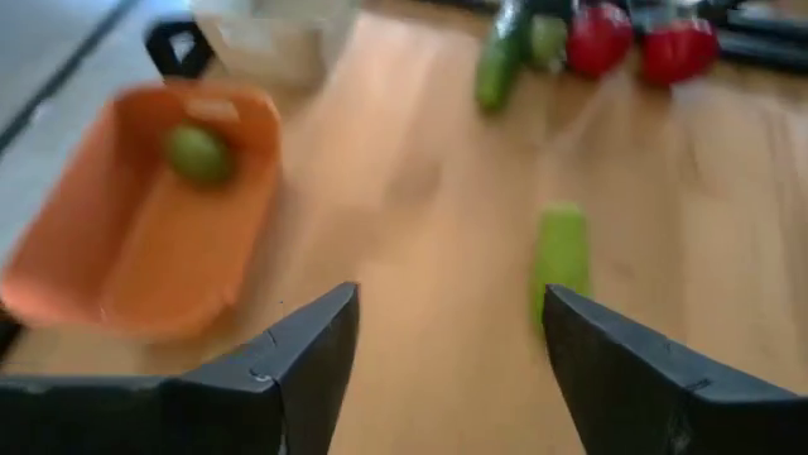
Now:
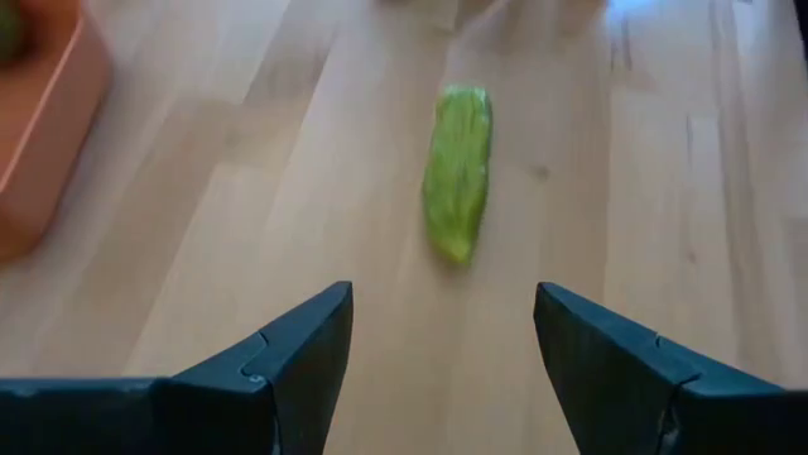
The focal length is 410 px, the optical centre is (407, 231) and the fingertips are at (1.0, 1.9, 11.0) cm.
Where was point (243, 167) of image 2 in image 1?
[382, 262]
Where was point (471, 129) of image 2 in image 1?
[569, 238]
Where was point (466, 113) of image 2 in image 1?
[565, 226]
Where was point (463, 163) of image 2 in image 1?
[565, 266]
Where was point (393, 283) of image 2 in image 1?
[505, 361]
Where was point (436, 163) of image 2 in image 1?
[541, 266]
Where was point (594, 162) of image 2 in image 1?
[670, 260]
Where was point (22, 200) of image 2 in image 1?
[228, 287]
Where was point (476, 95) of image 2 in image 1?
[572, 213]
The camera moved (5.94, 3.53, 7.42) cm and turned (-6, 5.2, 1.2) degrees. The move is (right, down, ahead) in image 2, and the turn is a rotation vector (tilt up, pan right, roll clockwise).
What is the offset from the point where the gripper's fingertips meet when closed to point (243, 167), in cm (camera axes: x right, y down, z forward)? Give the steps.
In image 1: (382, 262)
Lens distortion: small
With the camera's turn undone = (382, 262) rotated by (6, -5.2, -1.2) degrees = (345, 220)
Parallax in x = 345 - 243 = 102 px
Pixels from centre = 345 - 407 = -62 px
Depth = (focal length × move right - pixels from centre × move ahead) / parallax = (410 × 5.94 - (-62) × 7.42) / 102 = (2435.4 - (-460.04)) / 102 = 2895.44 / 102 = 28.4 cm
Right of the camera ≈ -11.5 cm
Down from the camera ≈ -4.5 cm
From the fingertips = (right, down, depth) - fingertips = (-11.5, -4.5, 28.4) - (1.0, 1.9, 11.0) = (-12.5, -6.4, 17.4) cm
Between the fingers? no
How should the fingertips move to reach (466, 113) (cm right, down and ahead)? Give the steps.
In image 1: (565, 226)
Lens distortion: small
With the camera's turn undone = (565, 226) rotated by (6, -5.2, -1.2) degrees = (524, 181)
Parallax in y = 181 - 113 = 68 px
Pixels from centre = 181 - 231 = -50 px
Depth = (focal length × move down - pixels from centre × move ahead) / parallax = (410 × 3.53 - (-50) × 7.42) / 68 = (1447.3 - (-371)) / 68 = 1818.3 / 68 = 26.7 cm
Right of the camera = (x - centre x) × depth / focal length = (466 - 407) × 26.7 / 410 = 3.8 cm
Down from the camera = (y - centre y) × depth / focal length = (113 - 231) × 26.7 / 410 = -7.7 cm
From the fingertips = (right, down, depth) - fingertips = (3.8, -7.7, 26.7) - (1.0, 1.9, 11.0) = (2.8, -9.6, 15.7) cm
Between the fingers? no
